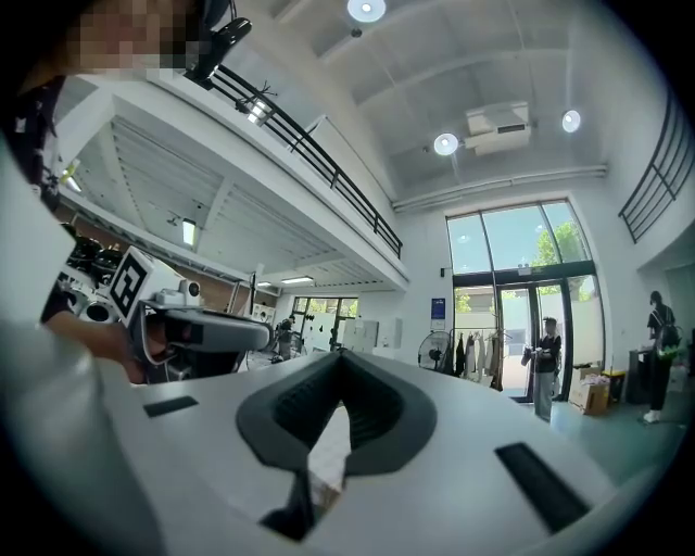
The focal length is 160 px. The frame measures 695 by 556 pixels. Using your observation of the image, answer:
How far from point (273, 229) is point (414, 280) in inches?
137.75

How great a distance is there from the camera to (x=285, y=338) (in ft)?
16.956

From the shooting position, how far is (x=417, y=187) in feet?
14.840

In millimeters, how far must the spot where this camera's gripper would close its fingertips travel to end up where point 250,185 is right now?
1842

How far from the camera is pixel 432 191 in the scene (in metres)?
4.131

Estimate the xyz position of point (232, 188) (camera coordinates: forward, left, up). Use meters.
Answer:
(1.759, 1.467, 1.114)

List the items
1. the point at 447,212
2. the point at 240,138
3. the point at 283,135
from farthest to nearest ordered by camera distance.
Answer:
the point at 447,212 > the point at 283,135 > the point at 240,138

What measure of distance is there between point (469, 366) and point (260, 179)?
443.6cm

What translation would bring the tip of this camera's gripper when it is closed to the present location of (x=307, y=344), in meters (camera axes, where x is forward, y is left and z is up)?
(5.562, 1.365, -2.563)

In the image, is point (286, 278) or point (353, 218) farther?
point (286, 278)

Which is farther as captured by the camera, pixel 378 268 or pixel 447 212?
pixel 447 212

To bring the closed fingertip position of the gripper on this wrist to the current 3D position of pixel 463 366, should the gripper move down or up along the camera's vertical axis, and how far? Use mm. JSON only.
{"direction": "down", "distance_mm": 1818}

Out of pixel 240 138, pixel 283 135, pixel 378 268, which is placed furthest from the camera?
pixel 378 268

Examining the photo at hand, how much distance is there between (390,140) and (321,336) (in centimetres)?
637.0

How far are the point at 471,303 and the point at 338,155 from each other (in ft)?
14.587

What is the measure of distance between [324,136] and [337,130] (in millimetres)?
573

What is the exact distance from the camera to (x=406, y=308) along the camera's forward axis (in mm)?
3949

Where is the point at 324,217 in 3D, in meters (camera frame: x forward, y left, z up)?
(2.004, 0.267, 0.707)

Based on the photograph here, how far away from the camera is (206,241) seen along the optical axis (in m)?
3.112

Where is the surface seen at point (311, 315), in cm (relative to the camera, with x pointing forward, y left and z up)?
(606.7, 129.9, -159.5)

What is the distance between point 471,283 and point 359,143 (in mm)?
4360

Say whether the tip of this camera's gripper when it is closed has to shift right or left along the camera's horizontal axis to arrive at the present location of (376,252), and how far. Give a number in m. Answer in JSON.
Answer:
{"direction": "right", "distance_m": 0.583}

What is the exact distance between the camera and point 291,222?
2.467 metres

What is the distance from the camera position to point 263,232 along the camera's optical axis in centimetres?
279.2

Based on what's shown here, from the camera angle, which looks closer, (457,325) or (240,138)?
(240,138)

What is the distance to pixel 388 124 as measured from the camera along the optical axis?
315.2 centimetres

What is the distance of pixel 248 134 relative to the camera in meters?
1.128
